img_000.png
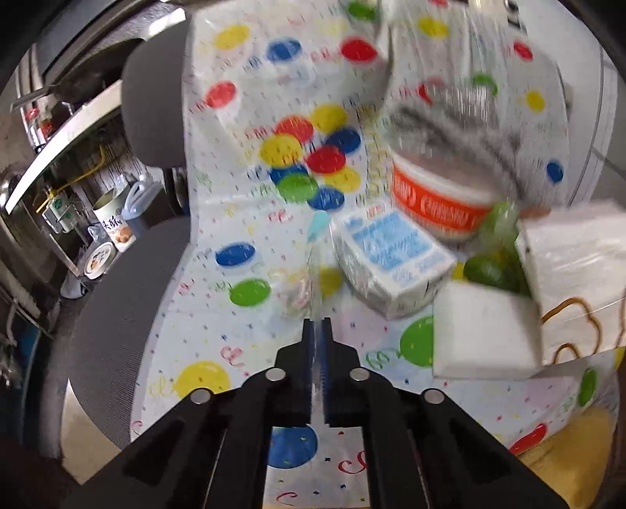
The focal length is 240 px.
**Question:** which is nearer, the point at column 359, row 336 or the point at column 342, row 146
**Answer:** point at column 359, row 336

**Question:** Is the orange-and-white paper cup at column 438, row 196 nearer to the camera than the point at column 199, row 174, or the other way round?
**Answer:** orange-and-white paper cup at column 438, row 196

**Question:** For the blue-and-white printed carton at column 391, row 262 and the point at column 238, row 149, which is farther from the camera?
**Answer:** point at column 238, row 149

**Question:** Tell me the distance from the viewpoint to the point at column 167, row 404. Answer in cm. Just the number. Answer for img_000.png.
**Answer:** 15.2

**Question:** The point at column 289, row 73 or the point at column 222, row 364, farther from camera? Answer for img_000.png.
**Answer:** point at column 289, row 73

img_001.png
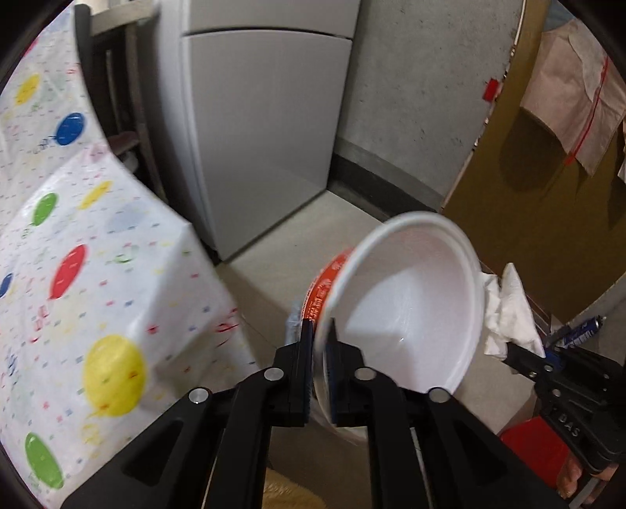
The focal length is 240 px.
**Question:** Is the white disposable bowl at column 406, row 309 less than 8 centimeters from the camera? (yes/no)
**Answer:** No

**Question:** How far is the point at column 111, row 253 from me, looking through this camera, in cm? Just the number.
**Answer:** 11.9

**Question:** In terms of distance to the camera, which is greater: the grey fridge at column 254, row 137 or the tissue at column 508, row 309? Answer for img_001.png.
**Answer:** grey fridge

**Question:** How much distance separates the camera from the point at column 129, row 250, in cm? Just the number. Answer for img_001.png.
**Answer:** 12.1

